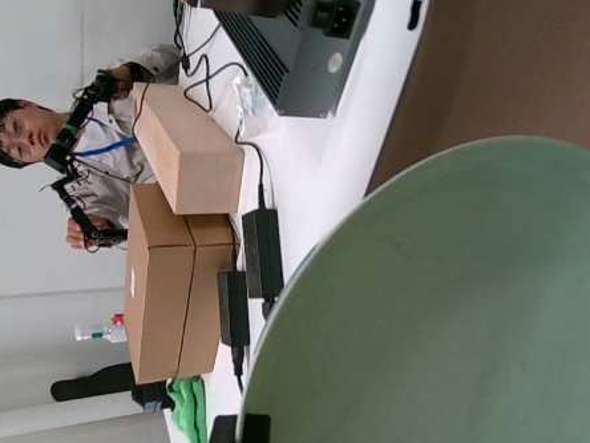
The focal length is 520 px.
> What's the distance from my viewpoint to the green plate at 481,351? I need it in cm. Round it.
~18 centimeters.
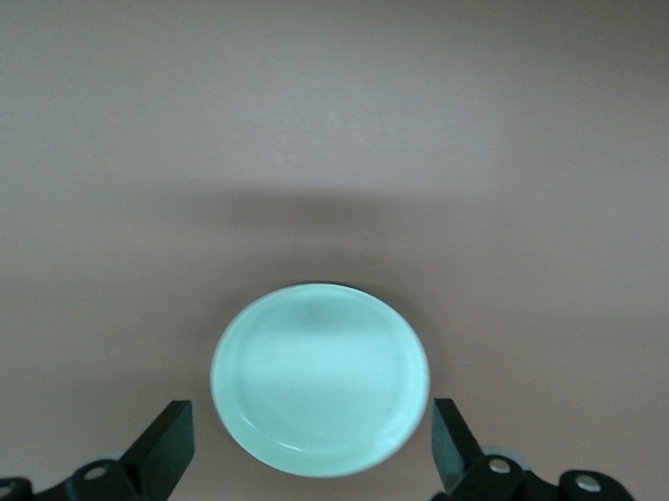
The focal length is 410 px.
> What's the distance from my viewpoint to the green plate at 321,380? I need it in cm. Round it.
~36 centimeters.
